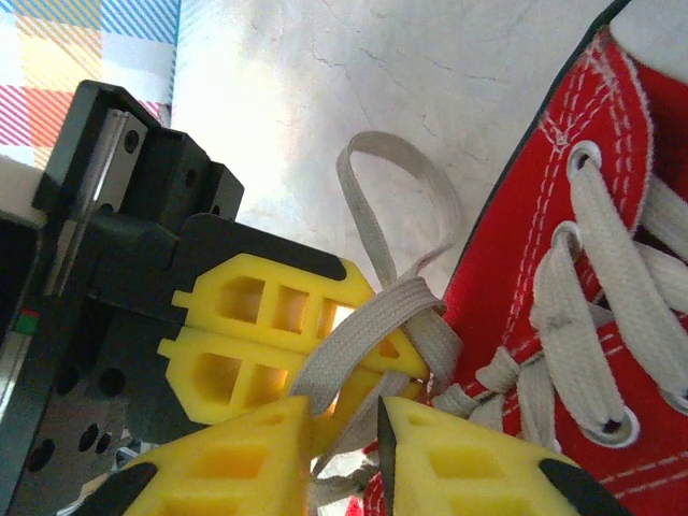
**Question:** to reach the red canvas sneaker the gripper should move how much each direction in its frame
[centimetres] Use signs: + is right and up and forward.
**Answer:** (+4.2, +3.1, +0.1)

